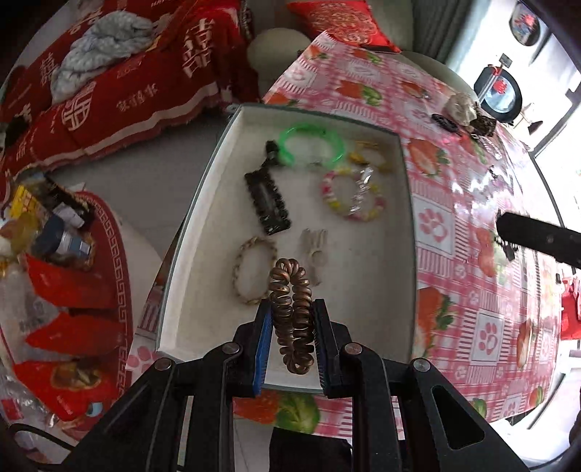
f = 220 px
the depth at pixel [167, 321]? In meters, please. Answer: 0.16 m.
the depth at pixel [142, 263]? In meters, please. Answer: 0.48 m.
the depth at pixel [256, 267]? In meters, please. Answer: 0.20 m.
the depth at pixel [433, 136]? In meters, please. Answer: 0.30 m.
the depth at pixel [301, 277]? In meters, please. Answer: 0.12 m.
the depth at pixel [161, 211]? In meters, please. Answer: 0.81 m.
